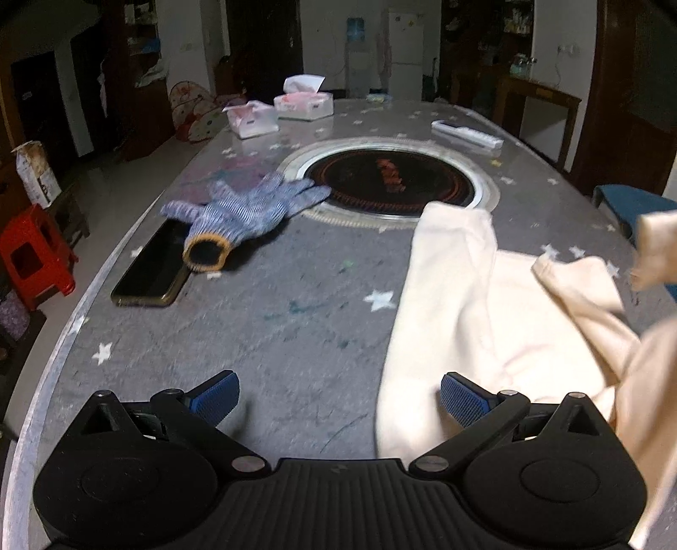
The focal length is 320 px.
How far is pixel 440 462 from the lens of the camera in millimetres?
61

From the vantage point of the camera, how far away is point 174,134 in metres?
3.136

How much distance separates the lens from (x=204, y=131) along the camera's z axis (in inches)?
106.60

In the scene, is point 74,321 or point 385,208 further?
point 385,208

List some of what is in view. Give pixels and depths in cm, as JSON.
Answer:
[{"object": "grey star-printed tabletop", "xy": [275, 322], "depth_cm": 22.5}, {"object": "round black inset hotplate", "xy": [389, 176], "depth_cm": 40.8}, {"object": "white remote control", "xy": [467, 136], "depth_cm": 52.9}, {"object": "dark smartphone", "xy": [150, 271], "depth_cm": 26.0}, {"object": "orange cuff", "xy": [224, 247], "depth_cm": 23.7}]

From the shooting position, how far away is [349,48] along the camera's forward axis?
3.400 meters

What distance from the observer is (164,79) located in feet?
8.868

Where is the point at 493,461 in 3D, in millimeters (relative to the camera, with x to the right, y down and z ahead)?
(33, 36, 56)

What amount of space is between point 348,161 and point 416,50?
167.32 inches

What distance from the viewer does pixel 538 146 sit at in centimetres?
215.2

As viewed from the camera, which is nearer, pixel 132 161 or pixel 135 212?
pixel 135 212

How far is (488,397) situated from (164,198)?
0.464 m

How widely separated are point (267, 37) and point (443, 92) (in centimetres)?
259.9

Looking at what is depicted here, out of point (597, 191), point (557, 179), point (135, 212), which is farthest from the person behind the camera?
point (135, 212)

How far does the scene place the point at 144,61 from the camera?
2290 millimetres

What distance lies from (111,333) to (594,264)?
438 mm

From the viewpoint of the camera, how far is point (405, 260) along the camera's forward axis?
27.1 cm

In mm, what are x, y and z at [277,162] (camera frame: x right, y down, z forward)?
(-97, -211, 451)
